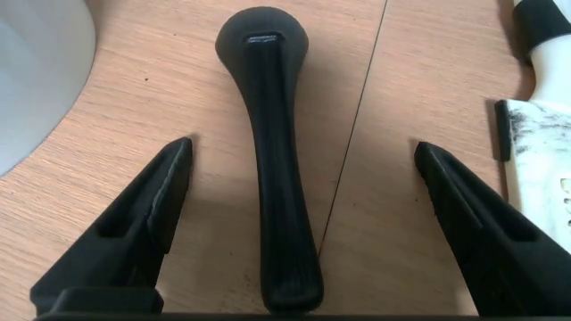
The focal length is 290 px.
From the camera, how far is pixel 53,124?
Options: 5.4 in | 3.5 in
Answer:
5.4 in
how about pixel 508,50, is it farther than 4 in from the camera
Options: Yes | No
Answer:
Yes
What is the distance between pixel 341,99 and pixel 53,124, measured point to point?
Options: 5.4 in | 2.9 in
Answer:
5.4 in
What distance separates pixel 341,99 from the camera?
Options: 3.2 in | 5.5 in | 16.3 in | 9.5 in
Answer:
5.5 in
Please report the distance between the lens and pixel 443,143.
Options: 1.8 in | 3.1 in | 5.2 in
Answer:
5.2 in
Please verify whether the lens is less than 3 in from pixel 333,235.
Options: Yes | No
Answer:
No
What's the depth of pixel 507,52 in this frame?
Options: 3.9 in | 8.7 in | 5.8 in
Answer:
5.8 in
